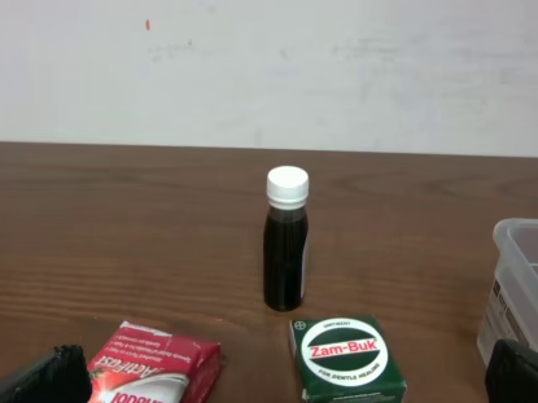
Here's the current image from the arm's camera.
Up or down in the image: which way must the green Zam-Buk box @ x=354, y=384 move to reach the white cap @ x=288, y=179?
up
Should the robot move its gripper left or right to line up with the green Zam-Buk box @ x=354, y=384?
right
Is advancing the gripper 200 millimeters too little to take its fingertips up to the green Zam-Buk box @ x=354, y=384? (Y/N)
N
